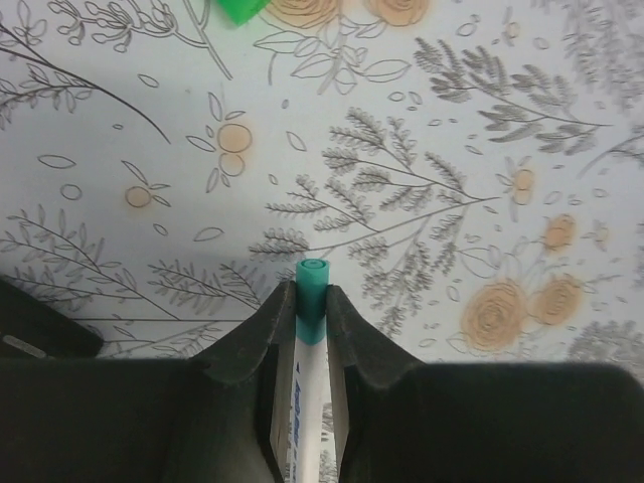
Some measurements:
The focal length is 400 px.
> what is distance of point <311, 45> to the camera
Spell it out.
one hundred fifty-one millimetres
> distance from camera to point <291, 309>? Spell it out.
one hundred twenty-four millimetres
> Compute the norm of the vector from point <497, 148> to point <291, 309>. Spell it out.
one hundred twenty-seven millimetres
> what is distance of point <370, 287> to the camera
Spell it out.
one hundred eighty-one millimetres
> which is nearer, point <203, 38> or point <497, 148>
point <203, 38>
